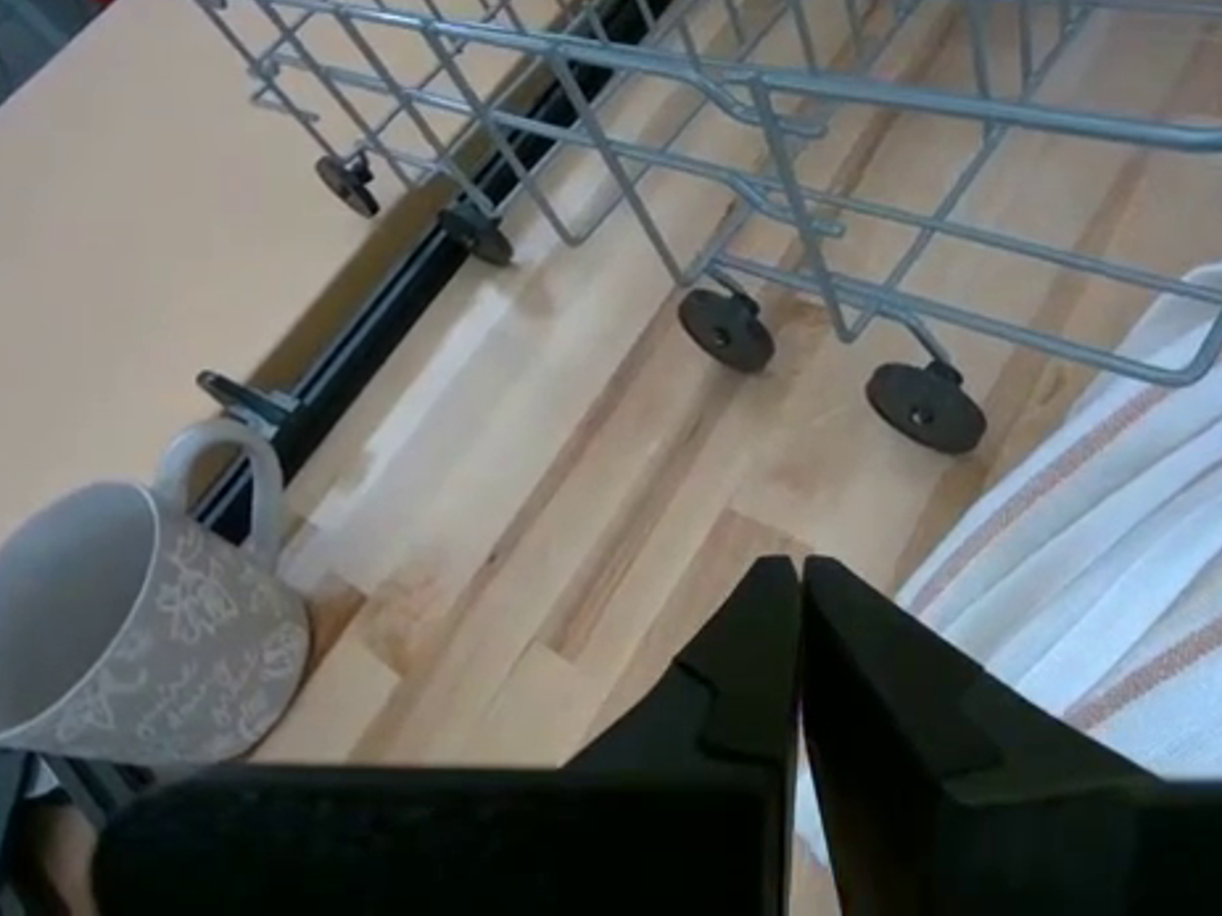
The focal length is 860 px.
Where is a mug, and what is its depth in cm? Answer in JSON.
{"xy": [122, 650], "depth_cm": 29.4}
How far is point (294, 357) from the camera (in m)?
0.517
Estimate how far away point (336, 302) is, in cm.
52.8
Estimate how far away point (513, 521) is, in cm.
37.8
